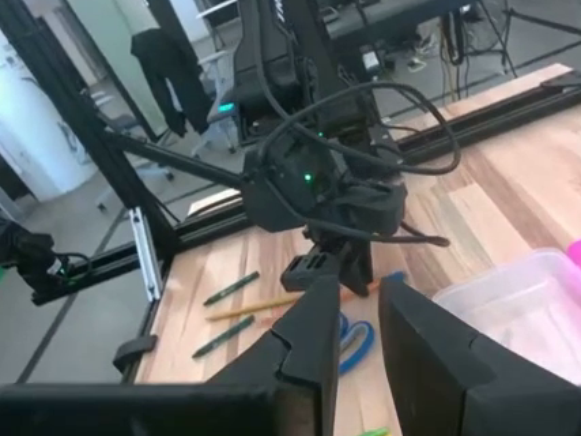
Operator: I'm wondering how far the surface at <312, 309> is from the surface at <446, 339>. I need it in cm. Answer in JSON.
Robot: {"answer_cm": 2.6}
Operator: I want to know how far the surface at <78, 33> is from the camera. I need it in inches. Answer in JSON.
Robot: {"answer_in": 140.4}
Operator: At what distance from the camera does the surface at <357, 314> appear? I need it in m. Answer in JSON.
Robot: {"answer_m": 0.494}
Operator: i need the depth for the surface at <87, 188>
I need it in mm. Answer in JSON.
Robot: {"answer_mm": 4451}
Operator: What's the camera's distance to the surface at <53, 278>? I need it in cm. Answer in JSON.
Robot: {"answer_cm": 81.7}
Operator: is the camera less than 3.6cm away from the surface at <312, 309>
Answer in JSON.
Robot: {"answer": false}
